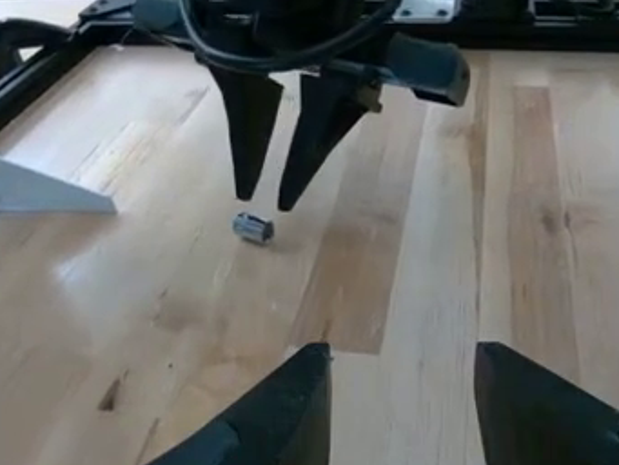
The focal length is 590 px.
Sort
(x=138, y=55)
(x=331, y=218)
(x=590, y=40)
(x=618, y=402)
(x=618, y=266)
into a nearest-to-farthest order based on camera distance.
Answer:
1. (x=618, y=402)
2. (x=618, y=266)
3. (x=331, y=218)
4. (x=590, y=40)
5. (x=138, y=55)

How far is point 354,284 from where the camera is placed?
0.983 ft

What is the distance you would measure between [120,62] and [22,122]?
0.108 meters

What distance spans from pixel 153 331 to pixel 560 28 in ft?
1.276

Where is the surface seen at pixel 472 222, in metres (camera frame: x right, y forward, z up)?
(0.092, 0.325, 0.005)

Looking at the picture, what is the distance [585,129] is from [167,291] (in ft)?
0.938

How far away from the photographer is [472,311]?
27.6 cm

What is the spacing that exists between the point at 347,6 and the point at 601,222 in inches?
7.00

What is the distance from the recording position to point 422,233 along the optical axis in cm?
32.4

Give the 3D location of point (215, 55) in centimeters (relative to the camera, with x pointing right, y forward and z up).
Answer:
(-4.3, 28.0, 8.1)

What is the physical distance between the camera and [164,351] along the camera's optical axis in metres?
0.281

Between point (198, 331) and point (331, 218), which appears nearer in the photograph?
point (198, 331)

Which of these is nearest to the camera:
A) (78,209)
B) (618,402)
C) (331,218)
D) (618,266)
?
(618,402)

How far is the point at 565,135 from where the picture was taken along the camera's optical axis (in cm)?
38.2

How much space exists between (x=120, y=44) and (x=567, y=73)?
0.401 m

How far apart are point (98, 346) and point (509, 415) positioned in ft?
0.798

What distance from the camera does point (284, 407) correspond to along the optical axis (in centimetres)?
7.6

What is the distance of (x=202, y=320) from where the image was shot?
11.56 inches

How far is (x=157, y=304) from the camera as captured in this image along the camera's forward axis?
306mm

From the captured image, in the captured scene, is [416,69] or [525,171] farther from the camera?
[525,171]

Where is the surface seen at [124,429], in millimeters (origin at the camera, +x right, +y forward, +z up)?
(-78, 250, -84)

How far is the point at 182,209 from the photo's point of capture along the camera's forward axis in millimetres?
366

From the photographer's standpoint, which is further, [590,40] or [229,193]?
[590,40]
